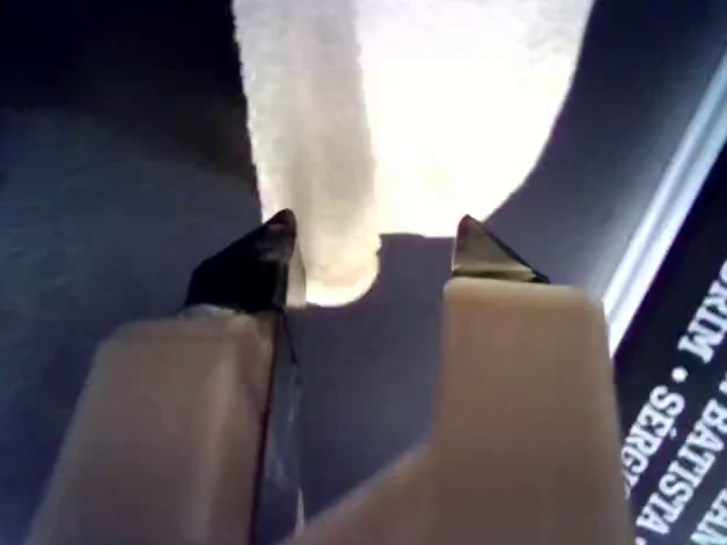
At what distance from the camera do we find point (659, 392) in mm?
532

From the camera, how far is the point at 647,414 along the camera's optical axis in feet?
1.774

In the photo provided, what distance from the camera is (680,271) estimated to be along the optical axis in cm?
50.7

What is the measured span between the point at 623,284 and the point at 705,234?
3.97 inches

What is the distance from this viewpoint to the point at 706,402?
50.8 centimetres

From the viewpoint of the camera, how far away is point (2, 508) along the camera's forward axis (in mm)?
203

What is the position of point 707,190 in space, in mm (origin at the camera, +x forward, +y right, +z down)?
(485, 283, -68)

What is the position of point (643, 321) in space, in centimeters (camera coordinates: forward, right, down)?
(53.1, 25.2, 4.4)

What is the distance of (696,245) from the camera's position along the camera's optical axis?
0.496 meters

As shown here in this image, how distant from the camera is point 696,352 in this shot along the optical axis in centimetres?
50.8

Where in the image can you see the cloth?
[420,111]

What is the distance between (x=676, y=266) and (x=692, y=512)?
8.90 inches

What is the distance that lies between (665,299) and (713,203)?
0.090 metres

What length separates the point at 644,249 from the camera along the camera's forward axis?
44.7 centimetres
